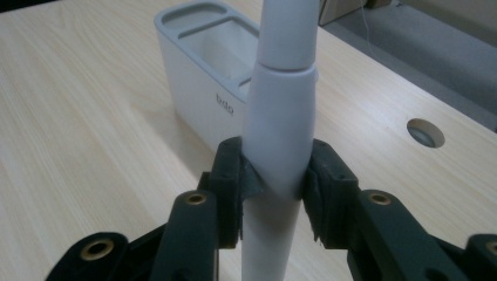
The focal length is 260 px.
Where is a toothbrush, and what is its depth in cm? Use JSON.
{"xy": [280, 111], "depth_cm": 7.6}
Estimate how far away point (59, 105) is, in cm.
29.6
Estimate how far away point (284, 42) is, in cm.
6.8
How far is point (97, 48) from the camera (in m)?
0.36
